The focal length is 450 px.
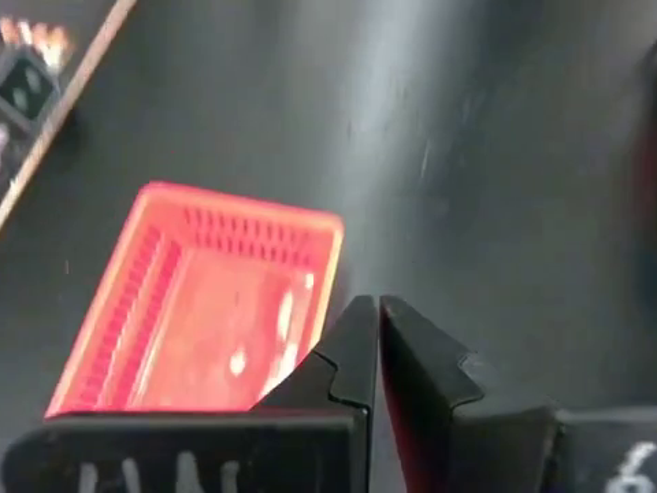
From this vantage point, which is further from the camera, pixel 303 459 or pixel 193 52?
pixel 193 52

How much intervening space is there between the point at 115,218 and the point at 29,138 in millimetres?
97

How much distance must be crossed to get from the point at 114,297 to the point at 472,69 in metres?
0.301

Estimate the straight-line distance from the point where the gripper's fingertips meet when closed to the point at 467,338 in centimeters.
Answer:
18.4

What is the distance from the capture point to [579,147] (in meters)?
0.316

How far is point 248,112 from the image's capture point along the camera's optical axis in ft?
1.116

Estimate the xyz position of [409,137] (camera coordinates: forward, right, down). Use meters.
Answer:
(0.326, 0.060, -0.080)

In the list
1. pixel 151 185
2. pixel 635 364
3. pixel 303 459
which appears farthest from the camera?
pixel 151 185

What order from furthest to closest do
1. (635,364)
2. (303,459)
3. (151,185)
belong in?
1. (151,185)
2. (635,364)
3. (303,459)

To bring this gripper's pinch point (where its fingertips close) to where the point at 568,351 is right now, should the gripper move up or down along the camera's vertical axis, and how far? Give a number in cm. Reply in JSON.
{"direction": "down", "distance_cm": 4.6}

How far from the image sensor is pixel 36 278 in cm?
30.3

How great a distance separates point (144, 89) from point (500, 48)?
0.932ft

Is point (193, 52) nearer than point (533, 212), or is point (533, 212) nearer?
point (533, 212)

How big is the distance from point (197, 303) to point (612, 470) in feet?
0.902

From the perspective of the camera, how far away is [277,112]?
1.112 ft

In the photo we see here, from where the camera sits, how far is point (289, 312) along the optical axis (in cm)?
28.2

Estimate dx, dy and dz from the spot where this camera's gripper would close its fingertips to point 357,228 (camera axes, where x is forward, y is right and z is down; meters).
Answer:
(0.194, 0.006, -0.031)

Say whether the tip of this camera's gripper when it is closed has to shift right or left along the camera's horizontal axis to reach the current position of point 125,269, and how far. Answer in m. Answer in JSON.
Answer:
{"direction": "left", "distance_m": 0.125}

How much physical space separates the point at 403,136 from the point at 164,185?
0.575ft

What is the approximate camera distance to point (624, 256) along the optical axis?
0.938 feet

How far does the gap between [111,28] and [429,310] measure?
0.346m

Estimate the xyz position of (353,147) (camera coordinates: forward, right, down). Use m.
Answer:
(0.325, 0.019, -0.072)

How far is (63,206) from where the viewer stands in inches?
12.61

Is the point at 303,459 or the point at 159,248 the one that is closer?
the point at 303,459

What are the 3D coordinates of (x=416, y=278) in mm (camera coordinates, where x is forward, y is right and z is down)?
(288, 57, 21)

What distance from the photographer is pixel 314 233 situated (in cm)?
24.3

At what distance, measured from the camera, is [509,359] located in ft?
0.878
